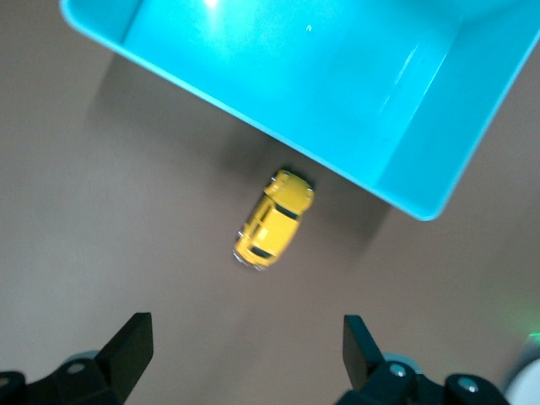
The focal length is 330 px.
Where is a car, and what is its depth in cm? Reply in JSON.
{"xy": [271, 227], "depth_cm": 33.7}
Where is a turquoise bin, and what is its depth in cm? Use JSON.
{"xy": [386, 90], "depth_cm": 36.2}
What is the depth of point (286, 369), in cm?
40.8
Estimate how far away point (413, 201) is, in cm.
31.5
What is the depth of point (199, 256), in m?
0.354
